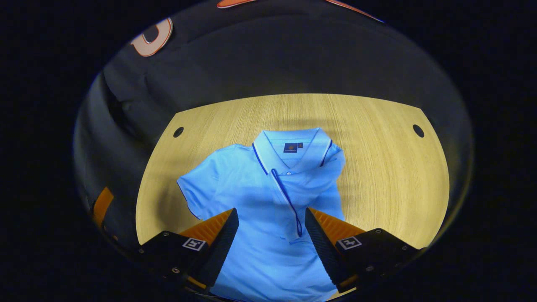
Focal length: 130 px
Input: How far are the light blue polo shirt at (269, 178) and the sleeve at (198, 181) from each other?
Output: 178 millimeters
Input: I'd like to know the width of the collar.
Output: 157 millimeters
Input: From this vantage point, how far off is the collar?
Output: 259 millimeters
